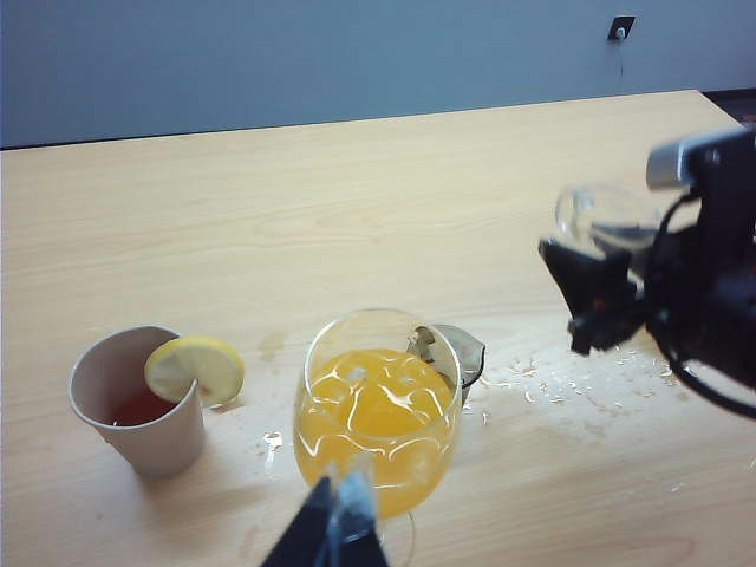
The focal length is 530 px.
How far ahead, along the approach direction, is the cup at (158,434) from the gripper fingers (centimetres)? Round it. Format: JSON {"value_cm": 17}
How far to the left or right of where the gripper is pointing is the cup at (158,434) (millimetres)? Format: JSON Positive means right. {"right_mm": -130}
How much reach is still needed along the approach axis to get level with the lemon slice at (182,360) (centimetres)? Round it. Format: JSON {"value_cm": 20}
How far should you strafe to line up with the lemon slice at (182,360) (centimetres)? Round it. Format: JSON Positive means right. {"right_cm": -12}
